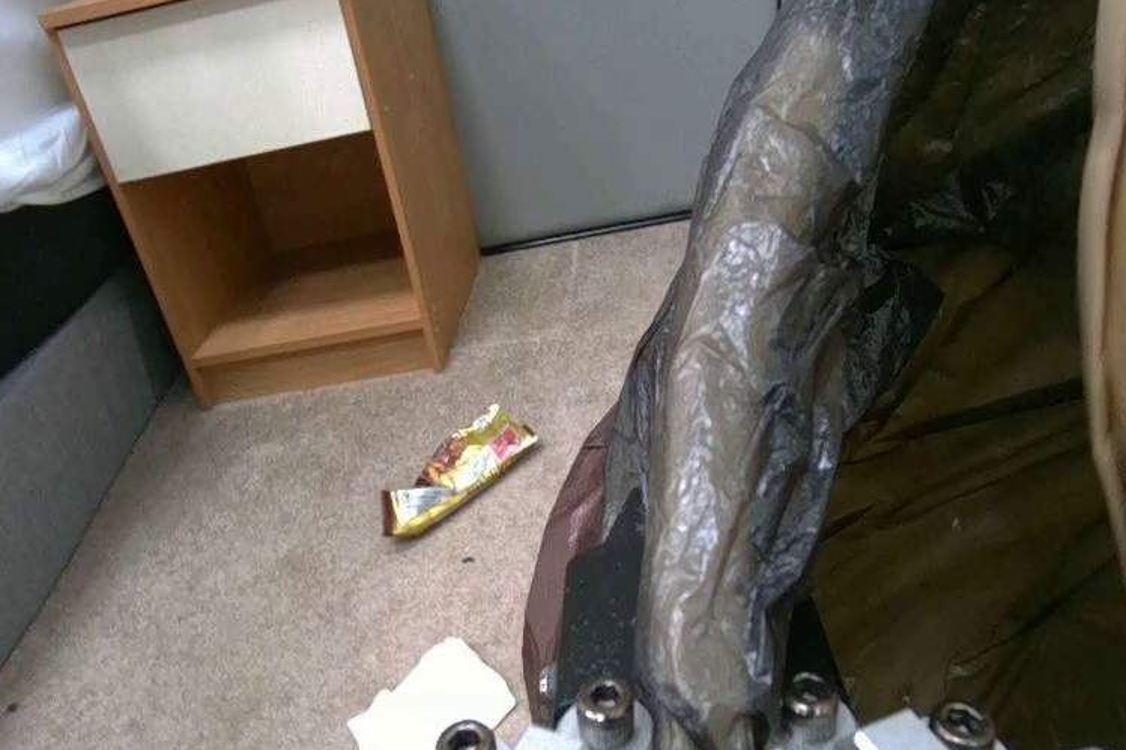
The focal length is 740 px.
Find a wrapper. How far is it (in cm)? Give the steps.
Position in the image: (480, 453)
Edge pixels: (383, 527), (518, 421)
Apparent size = √((518 − 383)² + (527 − 421)²) = 172 px
Real size ≈ 18.9 cm
Depth = focal length × real size / apparent size = 740 × 18.9 / 172 = 81.3 cm
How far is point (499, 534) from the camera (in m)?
0.78
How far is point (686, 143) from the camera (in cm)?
108.9
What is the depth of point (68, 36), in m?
0.85
